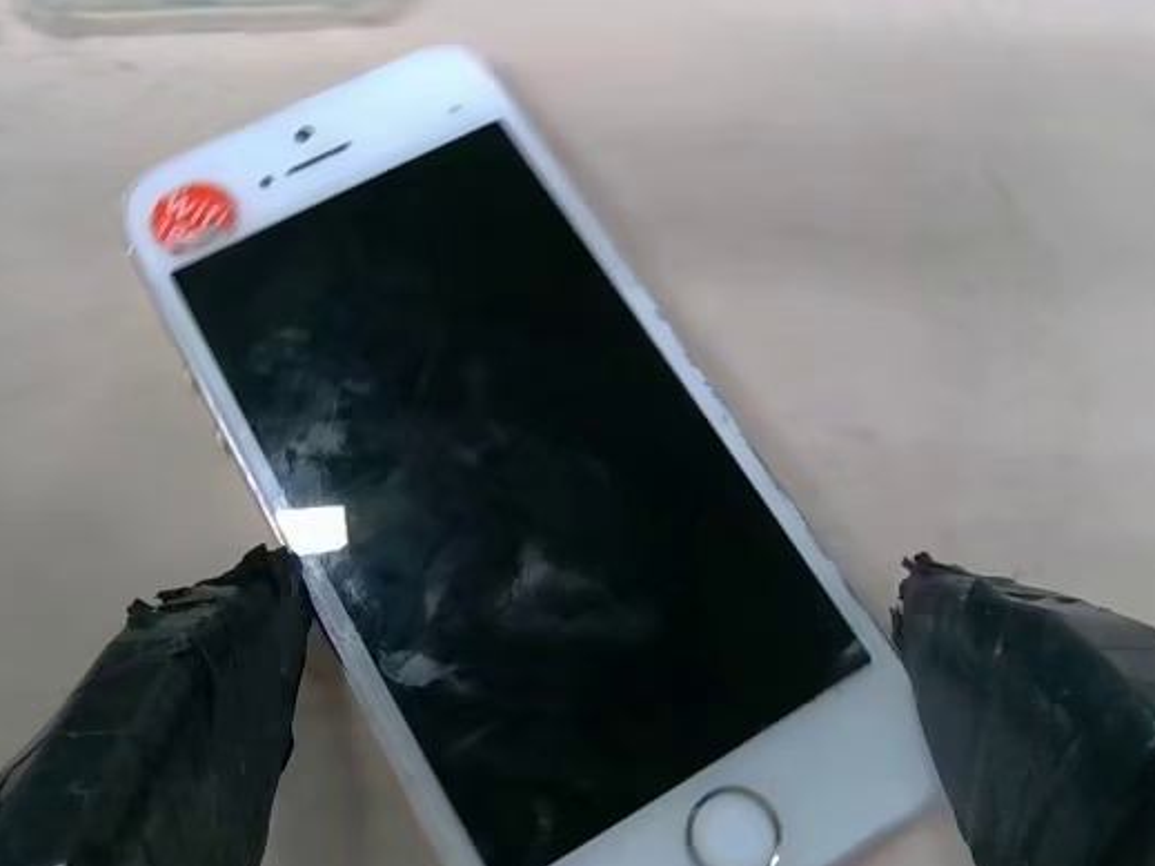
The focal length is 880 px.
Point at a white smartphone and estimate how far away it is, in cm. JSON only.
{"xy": [642, 709], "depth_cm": 9.6}
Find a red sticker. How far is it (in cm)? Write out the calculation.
Pixel: (196, 212)
Endpoints: (151, 230), (232, 199)
Span in pixels = sqrt((232 - 151)^2 + (230 - 199)^2) = 87 px
True span: about 1.2 cm
Depth = focal length * true span / span in pixels = 880 * 1.2 / 87 = 12.1 cm
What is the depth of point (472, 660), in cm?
9.9
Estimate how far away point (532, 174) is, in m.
0.128
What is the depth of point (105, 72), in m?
0.140
